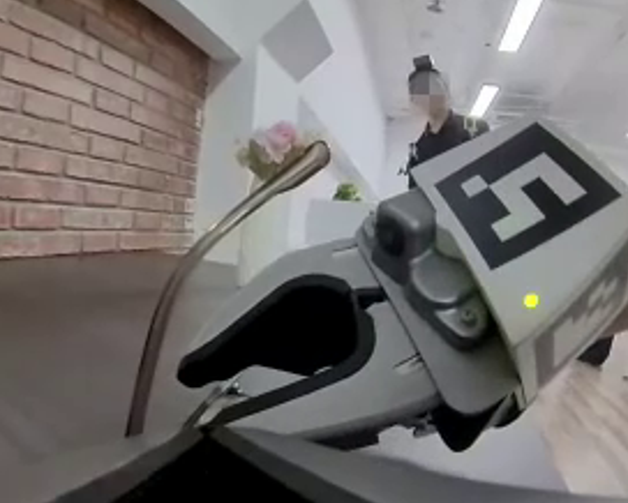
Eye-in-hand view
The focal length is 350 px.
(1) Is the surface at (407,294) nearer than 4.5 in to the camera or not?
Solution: no
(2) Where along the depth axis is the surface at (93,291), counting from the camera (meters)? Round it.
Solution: 0.43 m
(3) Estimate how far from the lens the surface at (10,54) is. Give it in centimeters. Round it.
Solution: 45 cm
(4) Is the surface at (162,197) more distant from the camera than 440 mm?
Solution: yes
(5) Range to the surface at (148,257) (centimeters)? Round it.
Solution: 83 cm
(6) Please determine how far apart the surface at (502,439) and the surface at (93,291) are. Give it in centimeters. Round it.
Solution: 50 cm
